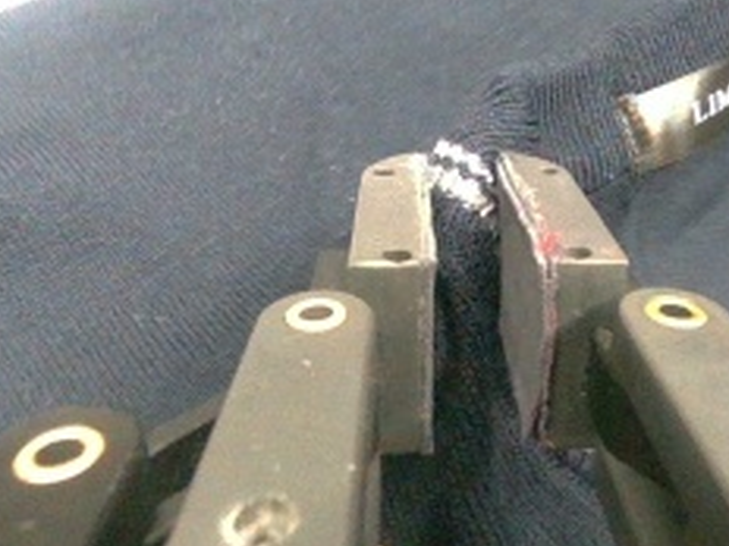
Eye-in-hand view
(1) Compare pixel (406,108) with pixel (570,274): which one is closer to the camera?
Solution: pixel (570,274)
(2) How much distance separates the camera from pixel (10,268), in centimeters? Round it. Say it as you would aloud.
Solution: fourteen centimetres
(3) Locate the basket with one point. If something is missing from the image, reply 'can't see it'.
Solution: can't see it
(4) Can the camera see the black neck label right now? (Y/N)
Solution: Y
